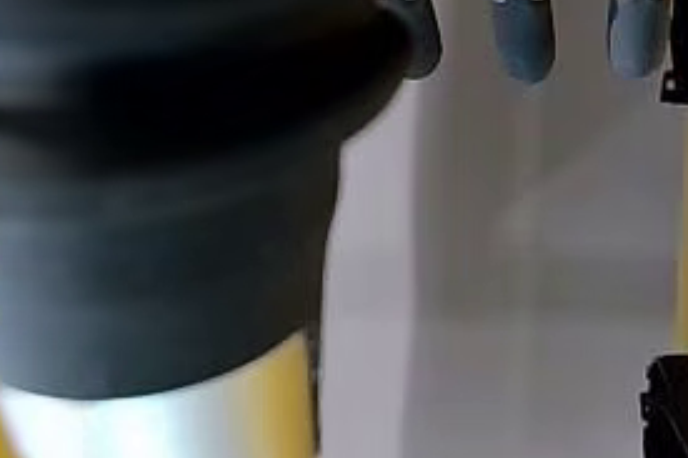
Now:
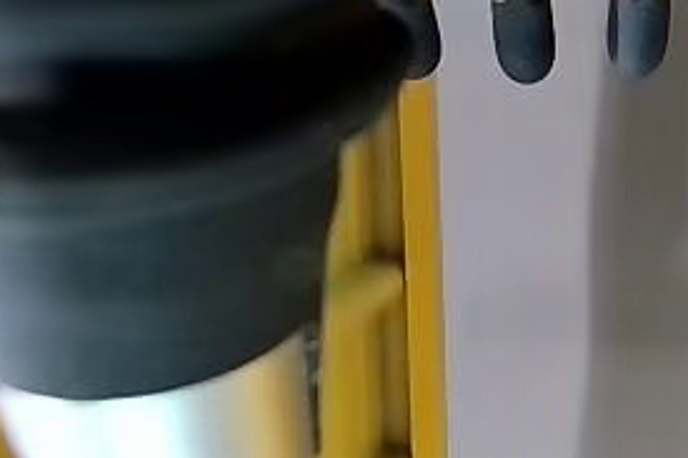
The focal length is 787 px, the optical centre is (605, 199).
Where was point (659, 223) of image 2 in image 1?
[483, 195]
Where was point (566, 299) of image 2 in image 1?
[389, 270]
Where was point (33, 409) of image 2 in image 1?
on the gripper
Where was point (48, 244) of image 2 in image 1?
on the gripper
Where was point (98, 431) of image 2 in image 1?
on the gripper
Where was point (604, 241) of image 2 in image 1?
[427, 212]
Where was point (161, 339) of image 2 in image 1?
on the gripper
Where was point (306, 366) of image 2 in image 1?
on the gripper
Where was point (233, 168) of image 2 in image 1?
on the gripper
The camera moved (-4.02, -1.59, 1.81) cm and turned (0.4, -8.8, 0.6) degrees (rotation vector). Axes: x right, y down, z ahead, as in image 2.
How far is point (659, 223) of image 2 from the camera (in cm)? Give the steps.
Same point in image 1: (483, 195)
Lens distortion: small
Corrected for the turn = (483, 195) rotated by (-0.4, 8.8, -0.6) degrees = (605, 201)
Disparity in x = 605 - 659 = -54 px
Pixels from centre = 605 - 605 = 0 px
Depth = (focal length * move right - pixels from centre * move ahead) / disparity = (787 * (-4.02) - 0 * 1.81) / (-54) = (-3163.74 - 0) / (-54) = -3163.74 / (-54) = 58.6 cm
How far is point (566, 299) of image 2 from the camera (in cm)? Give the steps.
Same point in image 1: (389, 270)
Lens distortion: small
Corrected for the turn = (389, 270) rotated by (-0.4, 8.8, -0.6) degrees = (515, 275)
Disparity in x = 515 - 566 = -51 px
Pixels from centre = 515 - 605 = -90 px
Depth = (focal length * move right - pixels from centre * move ahead) / disparity = (787 * (-4.02) - (-90) * 1.81) / (-51) = (-3163.74 - (-162.9)) / (-51) = -3000.84 / (-51) = 58.8 cm
